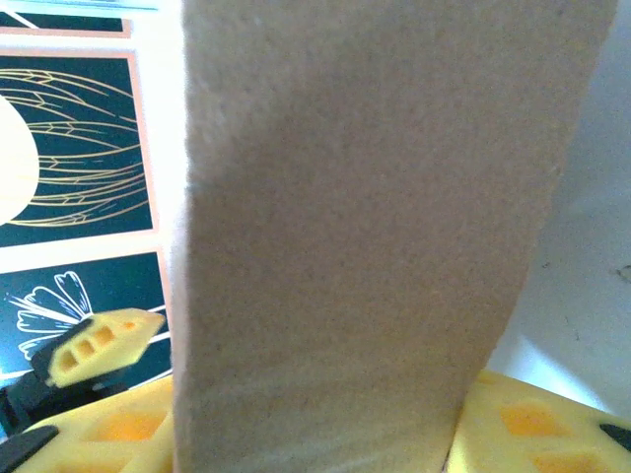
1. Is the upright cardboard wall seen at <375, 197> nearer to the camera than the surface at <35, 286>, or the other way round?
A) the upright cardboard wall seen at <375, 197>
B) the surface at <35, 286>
A
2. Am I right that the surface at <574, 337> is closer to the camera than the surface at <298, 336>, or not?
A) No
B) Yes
A
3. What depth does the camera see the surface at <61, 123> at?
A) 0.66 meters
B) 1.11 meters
A
